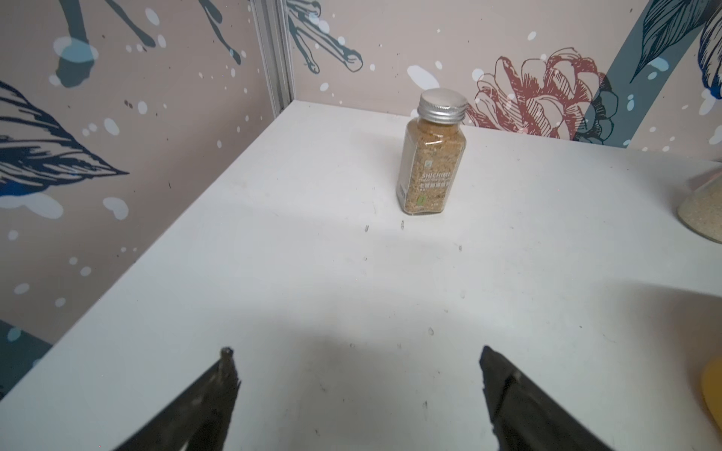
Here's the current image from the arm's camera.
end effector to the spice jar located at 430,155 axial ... 17.3 centimeters
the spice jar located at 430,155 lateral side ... right
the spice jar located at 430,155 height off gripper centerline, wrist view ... up by 3.3 centimeters
